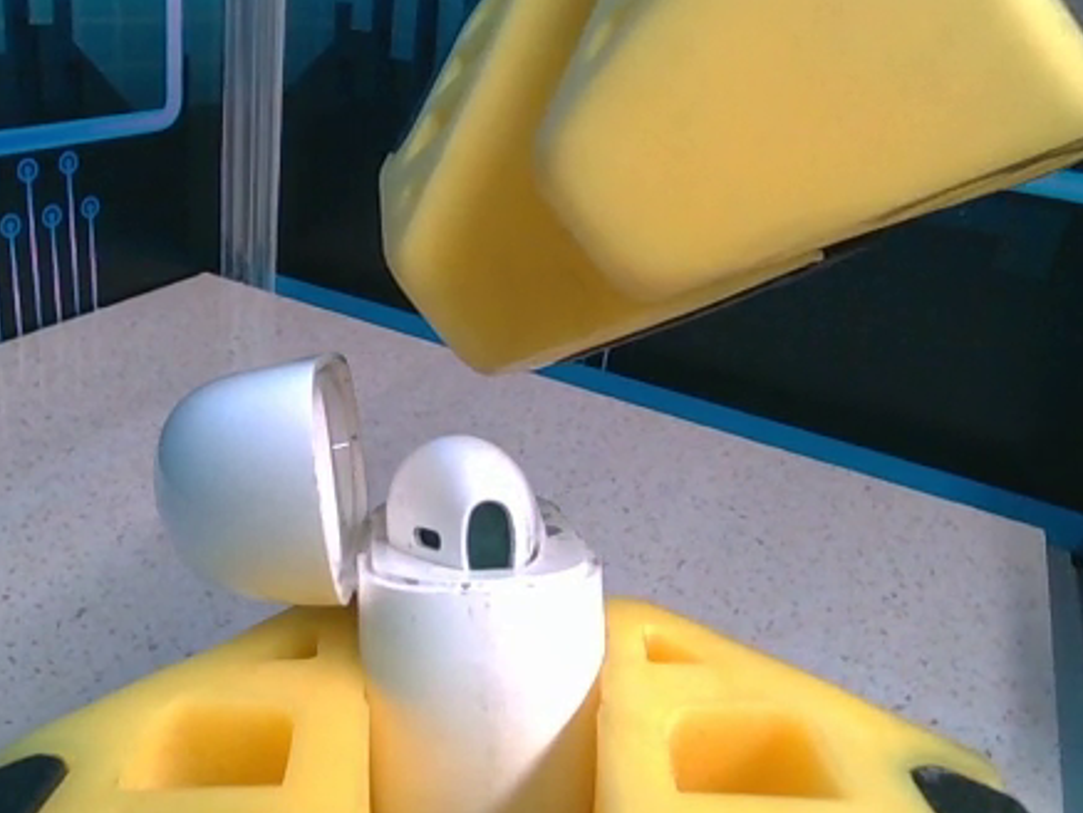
### How wide must the gripper open to fit around the lid at column 258, row 449 in inches?
0.7 inches

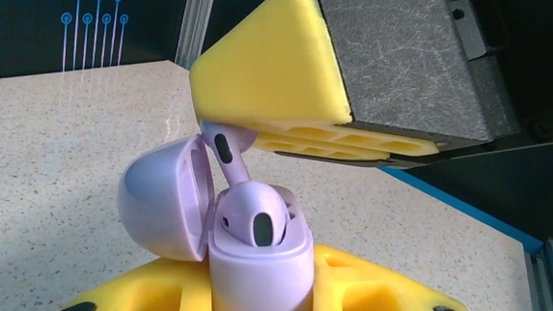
### How wide must the gripper open to fit around the white earbud at column 252, row 212 in inches?
0.5 inches

